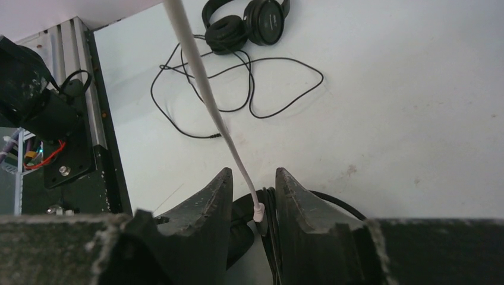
In image terms, is the needed movement of the padded earcup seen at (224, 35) to the left or to the right to align it with the gripper?
Answer: right
is the gripper more than 3 centimetres off target relative to the small thin black headphones?
Answer: yes
Looking at this image, if the gripper moves 20 centimetres forward, will the fingertips travel beyond the padded earcup?
Answer: no
